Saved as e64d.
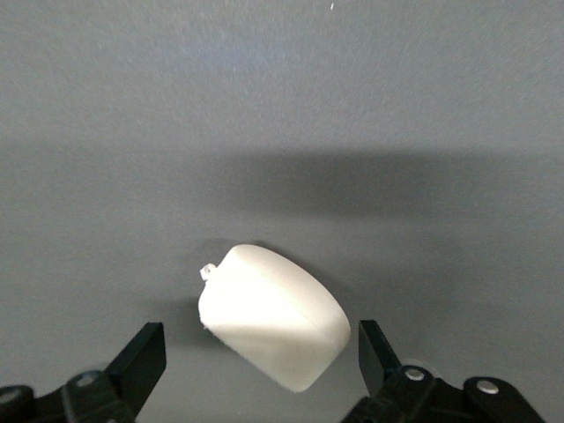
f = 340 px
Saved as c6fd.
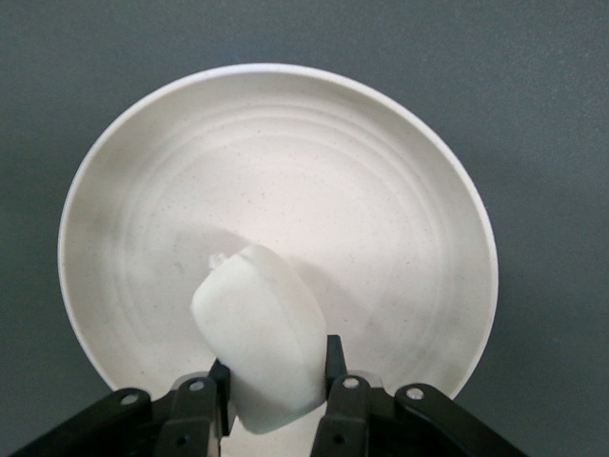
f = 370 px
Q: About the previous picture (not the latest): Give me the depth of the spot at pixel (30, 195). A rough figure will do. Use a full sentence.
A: The range from the camera to the spot at pixel (30, 195) is 16 cm.
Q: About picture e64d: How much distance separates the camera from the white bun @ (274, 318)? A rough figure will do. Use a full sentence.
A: The picture puts the white bun @ (274, 318) at a depth of 14 cm.
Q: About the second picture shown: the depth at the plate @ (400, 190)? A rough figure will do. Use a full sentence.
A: The range from the camera to the plate @ (400, 190) is 17 cm.
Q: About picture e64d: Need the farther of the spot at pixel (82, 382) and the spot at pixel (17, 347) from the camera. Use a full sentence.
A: Checking the spot at pixel (82, 382) against the spot at pixel (17, 347), the farther from the camera turns out to be the spot at pixel (17, 347).
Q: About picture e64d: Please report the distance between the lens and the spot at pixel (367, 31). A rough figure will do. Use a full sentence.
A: From the lens, the spot at pixel (367, 31) is about 13 cm away.
